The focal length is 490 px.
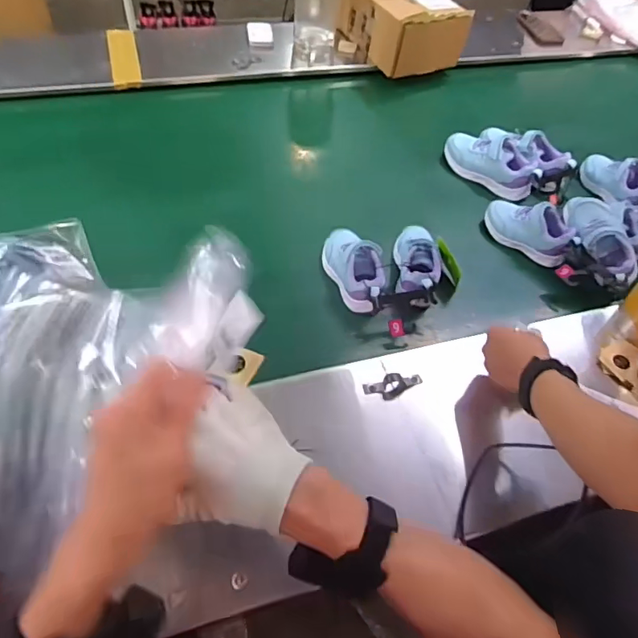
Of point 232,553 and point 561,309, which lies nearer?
point 232,553

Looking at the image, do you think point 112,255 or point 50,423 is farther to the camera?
point 112,255

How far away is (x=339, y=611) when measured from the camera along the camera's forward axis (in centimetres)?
59.6

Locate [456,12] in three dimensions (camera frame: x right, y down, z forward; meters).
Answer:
(0.297, -0.660, 1.062)

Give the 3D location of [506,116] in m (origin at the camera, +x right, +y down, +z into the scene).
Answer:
(0.419, -0.453, 1.101)

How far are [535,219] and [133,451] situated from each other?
2.426ft

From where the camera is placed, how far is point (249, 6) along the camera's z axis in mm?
2226

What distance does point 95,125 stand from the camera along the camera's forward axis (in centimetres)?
119.9

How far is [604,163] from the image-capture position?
0.953 metres

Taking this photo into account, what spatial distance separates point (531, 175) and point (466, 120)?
24.2 centimetres

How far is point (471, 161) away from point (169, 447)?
820mm

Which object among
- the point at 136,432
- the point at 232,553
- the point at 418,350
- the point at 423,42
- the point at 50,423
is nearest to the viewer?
the point at 136,432

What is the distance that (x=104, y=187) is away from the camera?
1272 millimetres

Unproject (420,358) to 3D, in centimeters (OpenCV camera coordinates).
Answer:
(13.6, 5.3, 66.0)

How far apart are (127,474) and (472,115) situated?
1058mm

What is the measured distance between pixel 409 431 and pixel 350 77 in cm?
92.5

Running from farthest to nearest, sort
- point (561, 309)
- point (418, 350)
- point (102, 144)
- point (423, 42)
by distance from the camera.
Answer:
point (102, 144), point (423, 42), point (561, 309), point (418, 350)

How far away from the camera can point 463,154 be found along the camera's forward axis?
3.072ft

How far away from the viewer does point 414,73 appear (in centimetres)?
116.3

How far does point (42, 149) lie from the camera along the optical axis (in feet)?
3.942

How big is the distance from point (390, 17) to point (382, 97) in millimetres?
158

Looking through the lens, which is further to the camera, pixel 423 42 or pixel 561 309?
pixel 423 42

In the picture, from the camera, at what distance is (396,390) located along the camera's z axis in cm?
63.5
